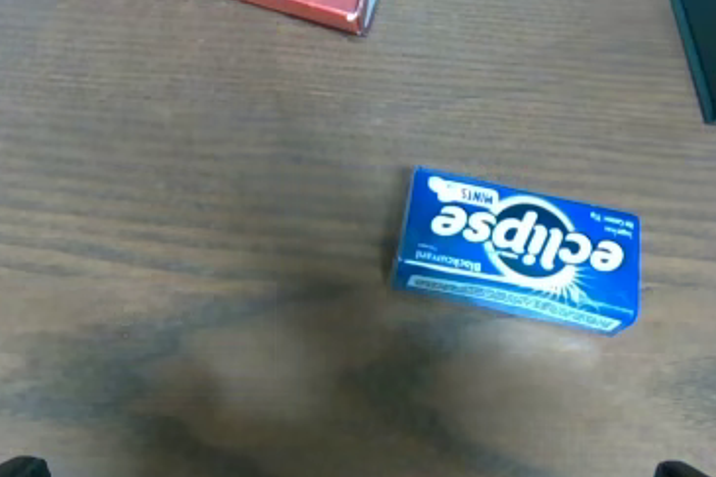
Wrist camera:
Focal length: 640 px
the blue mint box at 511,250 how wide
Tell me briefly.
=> It's about 39 mm across.
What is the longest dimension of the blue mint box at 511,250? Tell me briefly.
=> That's around 75 mm.
